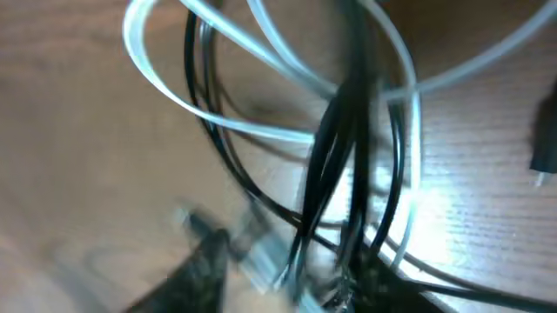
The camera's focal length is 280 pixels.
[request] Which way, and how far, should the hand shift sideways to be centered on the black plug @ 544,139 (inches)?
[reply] Looks like 4.2 in right.
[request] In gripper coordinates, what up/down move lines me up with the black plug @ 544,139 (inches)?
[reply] Move 1.2 in up.
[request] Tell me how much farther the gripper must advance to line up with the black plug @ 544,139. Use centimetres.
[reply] Roughly 3.3 cm.
